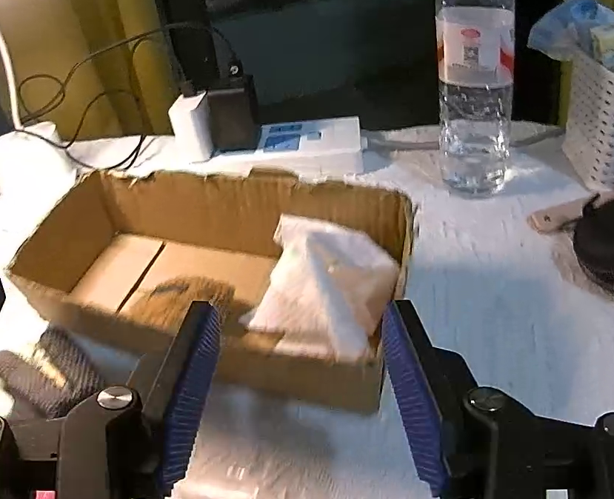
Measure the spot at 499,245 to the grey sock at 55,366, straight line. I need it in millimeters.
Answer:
Approx. 321 millimeters.
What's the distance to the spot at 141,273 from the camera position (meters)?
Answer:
Approx. 0.344 meters.
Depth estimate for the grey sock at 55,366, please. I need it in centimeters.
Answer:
Approx. 24.9 centimeters.
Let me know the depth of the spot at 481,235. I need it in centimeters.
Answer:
Approx. 33.8 centimeters.
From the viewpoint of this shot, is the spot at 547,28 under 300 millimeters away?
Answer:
No.
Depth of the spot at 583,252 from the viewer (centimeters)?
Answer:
Approx. 27.4 centimeters.
